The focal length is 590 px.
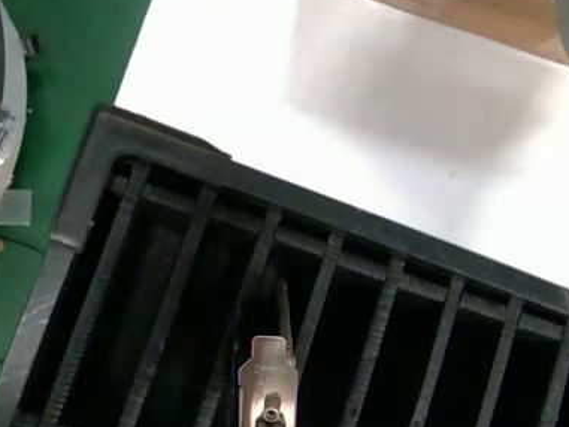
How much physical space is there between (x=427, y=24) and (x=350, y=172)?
14.9cm

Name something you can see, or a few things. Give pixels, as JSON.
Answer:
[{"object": "container", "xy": [96, 306]}]

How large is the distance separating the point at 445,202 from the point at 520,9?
15.7cm

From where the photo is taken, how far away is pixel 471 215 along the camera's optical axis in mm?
505

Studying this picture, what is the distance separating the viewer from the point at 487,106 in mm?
521

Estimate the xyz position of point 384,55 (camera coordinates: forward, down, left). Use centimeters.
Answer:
(50.7, -13.2, -8.3)

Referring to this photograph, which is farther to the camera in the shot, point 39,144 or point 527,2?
point 39,144

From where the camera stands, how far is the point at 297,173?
47.7cm

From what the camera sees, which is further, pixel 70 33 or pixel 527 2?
pixel 70 33

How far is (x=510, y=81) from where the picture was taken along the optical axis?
0.528 m

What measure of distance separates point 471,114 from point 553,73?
0.087 m

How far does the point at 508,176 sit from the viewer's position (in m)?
0.518

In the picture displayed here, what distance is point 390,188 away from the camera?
492mm

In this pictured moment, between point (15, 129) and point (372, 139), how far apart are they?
633mm

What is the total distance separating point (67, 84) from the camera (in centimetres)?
113.3

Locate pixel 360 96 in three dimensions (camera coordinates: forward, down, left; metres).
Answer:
(0.498, -0.097, -0.062)

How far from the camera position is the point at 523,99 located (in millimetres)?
529

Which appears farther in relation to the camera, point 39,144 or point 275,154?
point 39,144
